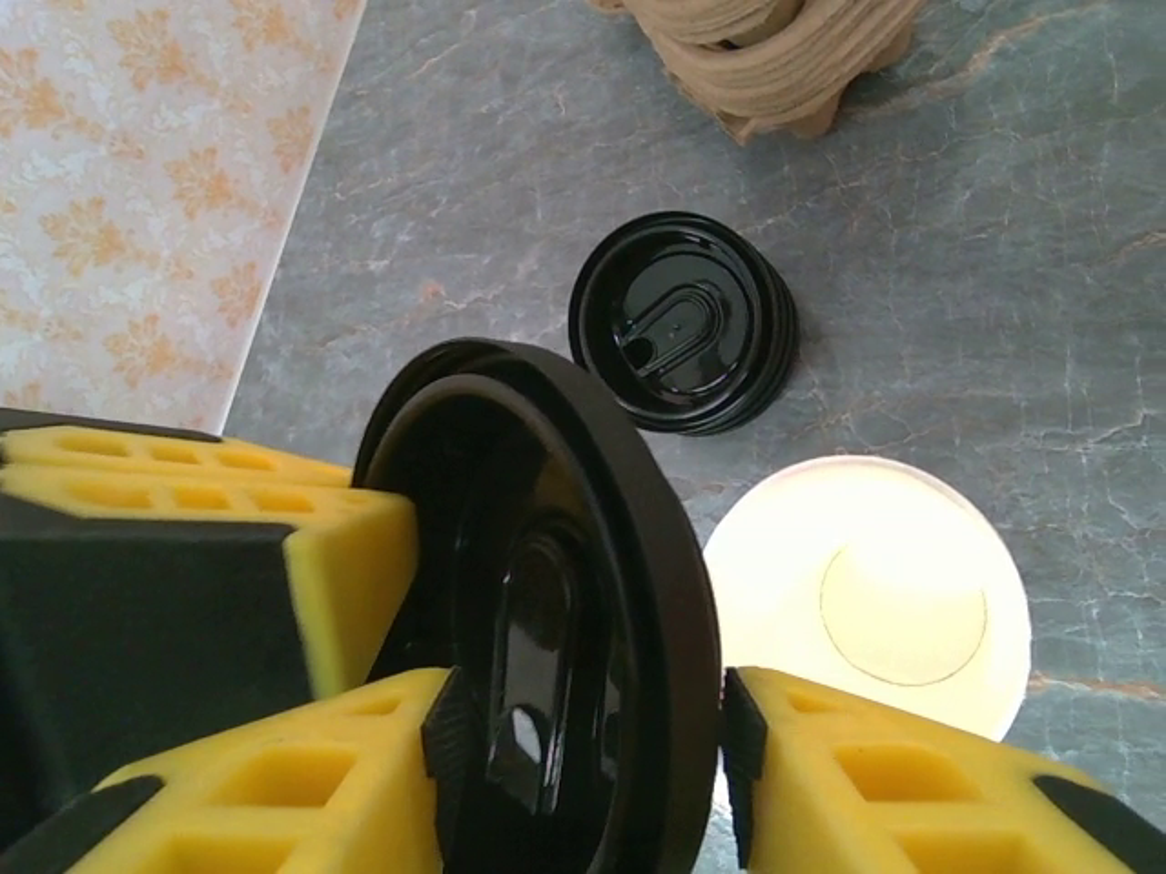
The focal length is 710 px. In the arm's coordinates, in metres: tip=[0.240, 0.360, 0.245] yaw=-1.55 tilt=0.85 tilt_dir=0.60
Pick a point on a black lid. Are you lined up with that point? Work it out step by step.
Black lid: at (682, 310)
Where the gripper would land if it went straight down: (892, 629)
Error right in the picture ≈ -0.065 m
Error up in the picture ≈ 0.131 m
Picture right, in the arm's axes = (cos(yaw), sin(yaw)) = (cos(-1.55), sin(-1.55)) = (0.021, -1.000)
Picture up, in the arm's axes = (-sin(yaw), cos(yaw)) = (1.000, 0.021)
Move = error right · picture right + error up · picture up = -0.065 · (0.021, -1.000) + 0.131 · (1.000, 0.021) = (0.130, 0.068) m
Target = tip + move = (0.240, 0.360) + (0.130, 0.068) = (0.370, 0.428) m
Distance to move = √(0.130² + 0.068²) = 0.147 m
Lined up (within 0.02 m)? 0.147 ≥ 0.02, so no
